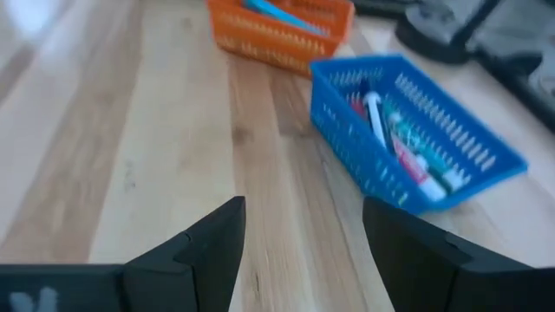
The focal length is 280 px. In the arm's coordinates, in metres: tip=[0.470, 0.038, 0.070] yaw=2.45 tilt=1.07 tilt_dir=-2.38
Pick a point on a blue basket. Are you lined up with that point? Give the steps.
Blue basket: at (484, 160)
Spot straight below the gripper: (268, 277)
Offset right in the image ≈ 0.171 m
Offset up in the image ≈ 0.091 m
Image right, in the arm's axes = (cos(yaw), sin(yaw)) = (cos(2.45), sin(2.45)) = (-0.770, 0.638)
Image up, in the arm's axes = (-sin(yaw), cos(yaw)) = (-0.638, -0.770)
Move = offset right × image right + offset up × image up = 0.171 × (-0.770, 0.638) + 0.091 × (-0.638, -0.770) = (-0.190, 0.039) m
Target = tip + move = (0.470, 0.038) + (-0.190, 0.039) = (0.280, 0.077) m
Distance to move = √((-0.190)² + 0.039²) = 0.194 m
Lined up (within 0.02 m)? 0.194 ≥ 0.02, so no
